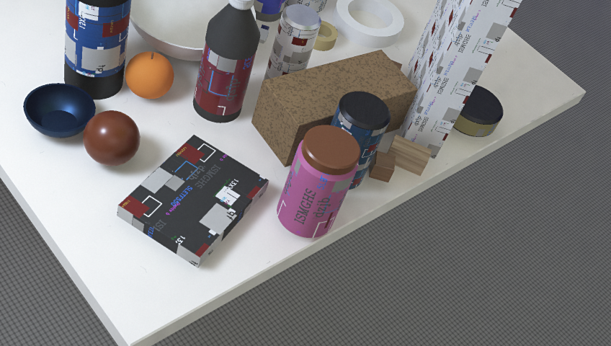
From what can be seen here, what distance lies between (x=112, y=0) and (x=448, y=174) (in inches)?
20.52

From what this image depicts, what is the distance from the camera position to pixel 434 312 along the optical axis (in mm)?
1859

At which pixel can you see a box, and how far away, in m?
(321, 96), 1.007 m

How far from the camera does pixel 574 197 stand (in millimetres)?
2255

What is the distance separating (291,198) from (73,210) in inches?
9.88

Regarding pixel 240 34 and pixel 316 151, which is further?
pixel 240 34

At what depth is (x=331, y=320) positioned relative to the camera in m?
1.773

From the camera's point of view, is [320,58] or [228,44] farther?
[320,58]

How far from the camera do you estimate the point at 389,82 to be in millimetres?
1060

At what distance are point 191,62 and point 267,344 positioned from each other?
2.605 ft

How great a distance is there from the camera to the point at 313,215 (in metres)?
0.910

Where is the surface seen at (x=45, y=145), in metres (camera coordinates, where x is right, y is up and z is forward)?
(-0.316, 0.034, 0.944)

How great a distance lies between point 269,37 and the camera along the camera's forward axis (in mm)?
1188

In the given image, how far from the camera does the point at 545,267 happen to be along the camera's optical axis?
6.710 feet

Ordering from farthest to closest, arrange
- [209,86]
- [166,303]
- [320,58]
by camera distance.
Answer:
[320,58] > [209,86] > [166,303]

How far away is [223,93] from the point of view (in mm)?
1001

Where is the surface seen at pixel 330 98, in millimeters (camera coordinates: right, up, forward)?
(32, 97, 1008)

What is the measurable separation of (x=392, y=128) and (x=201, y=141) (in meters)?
0.287
